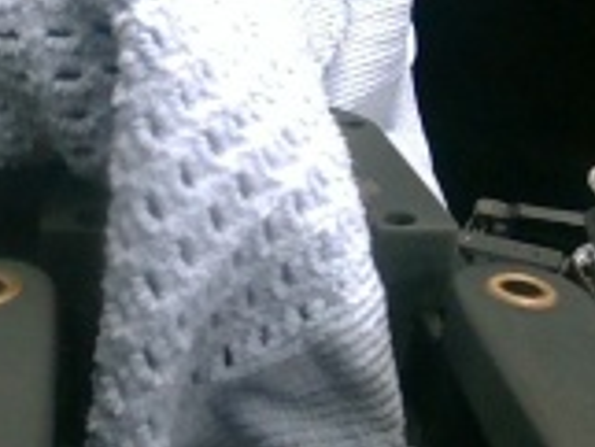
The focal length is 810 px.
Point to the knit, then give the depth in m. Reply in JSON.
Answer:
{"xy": [20, 83], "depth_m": 0.080}

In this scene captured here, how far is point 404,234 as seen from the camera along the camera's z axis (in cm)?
8.8

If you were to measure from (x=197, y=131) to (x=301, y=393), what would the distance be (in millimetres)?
28

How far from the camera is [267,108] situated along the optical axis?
0.254 ft

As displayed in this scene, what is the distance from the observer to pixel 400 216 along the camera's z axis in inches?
3.59

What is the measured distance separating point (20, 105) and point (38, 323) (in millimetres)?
25

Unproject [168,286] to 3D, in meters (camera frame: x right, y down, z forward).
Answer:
(-0.012, 0.006, 0.074)

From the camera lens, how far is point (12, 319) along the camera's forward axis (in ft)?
0.236

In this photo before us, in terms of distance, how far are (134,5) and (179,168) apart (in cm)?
1.6

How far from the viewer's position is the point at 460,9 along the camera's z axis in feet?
4.226

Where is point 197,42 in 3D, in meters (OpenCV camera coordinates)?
(-0.010, -0.017, 0.076)

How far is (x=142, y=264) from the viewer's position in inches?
2.89

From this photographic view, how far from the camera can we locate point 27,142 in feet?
0.278

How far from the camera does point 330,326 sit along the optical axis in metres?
0.077

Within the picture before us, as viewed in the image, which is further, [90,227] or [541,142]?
[541,142]

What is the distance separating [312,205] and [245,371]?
0.057 ft

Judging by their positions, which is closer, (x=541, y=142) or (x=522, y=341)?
(x=522, y=341)

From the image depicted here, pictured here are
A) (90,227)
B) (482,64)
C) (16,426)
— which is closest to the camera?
(16,426)
